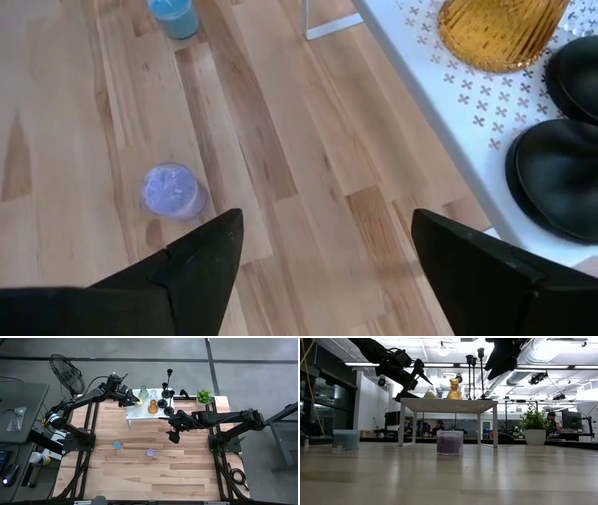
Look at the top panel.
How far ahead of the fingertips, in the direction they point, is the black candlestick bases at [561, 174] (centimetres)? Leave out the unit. 4.8
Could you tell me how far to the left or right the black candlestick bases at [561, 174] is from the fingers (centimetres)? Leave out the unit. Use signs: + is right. +12.1
